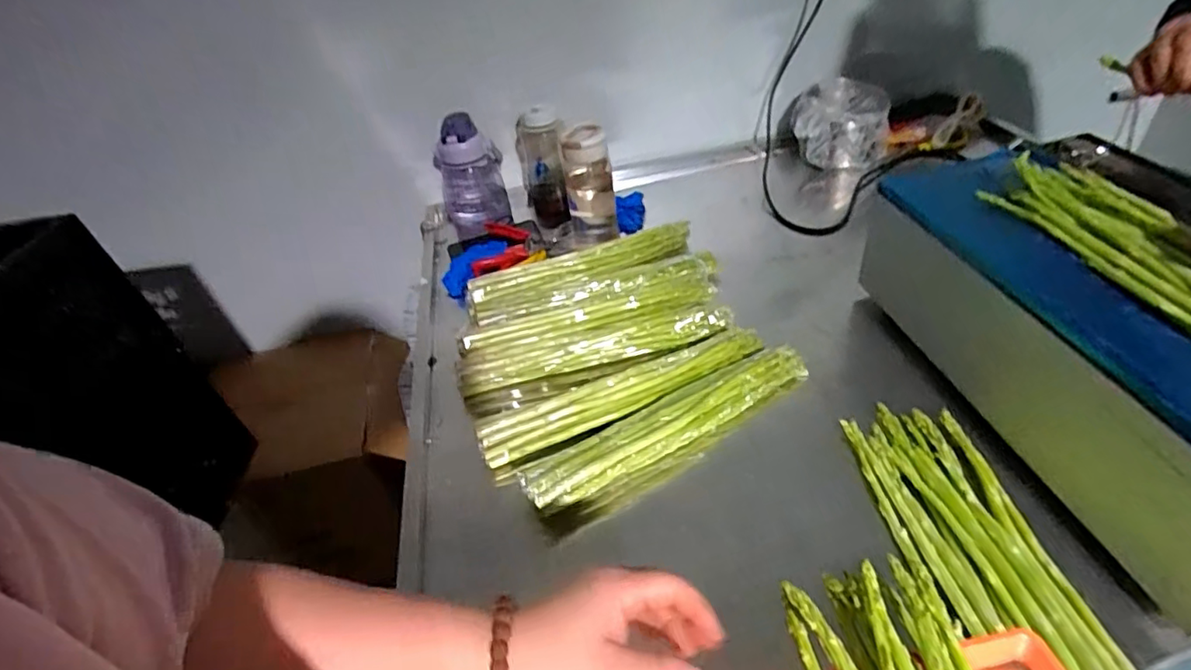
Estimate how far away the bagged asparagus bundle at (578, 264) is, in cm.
91.1
